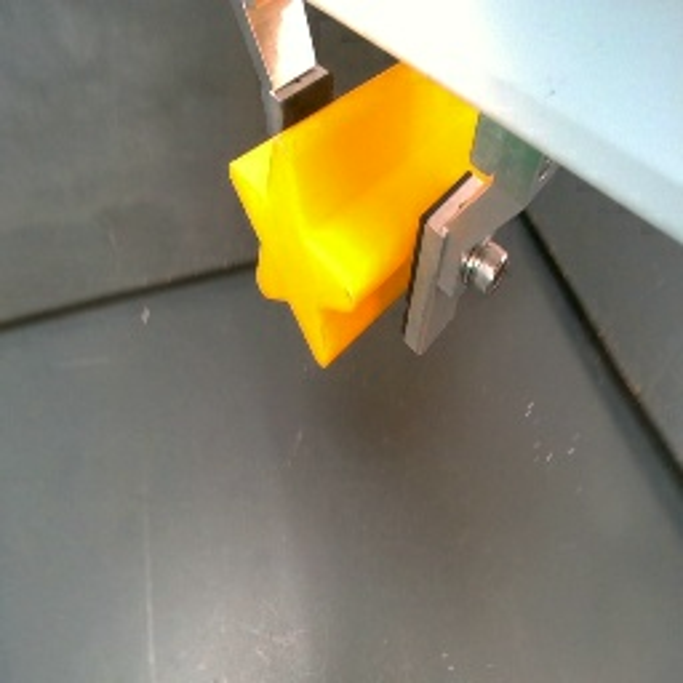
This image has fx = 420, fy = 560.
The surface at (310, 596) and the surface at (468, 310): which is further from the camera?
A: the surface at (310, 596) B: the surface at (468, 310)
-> B: the surface at (468, 310)
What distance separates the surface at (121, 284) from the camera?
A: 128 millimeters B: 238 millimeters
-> B: 238 millimeters
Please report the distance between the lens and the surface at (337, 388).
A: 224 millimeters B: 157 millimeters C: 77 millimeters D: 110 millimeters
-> A: 224 millimeters
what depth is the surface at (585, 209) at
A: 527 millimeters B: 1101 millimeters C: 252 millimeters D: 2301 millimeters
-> C: 252 millimeters
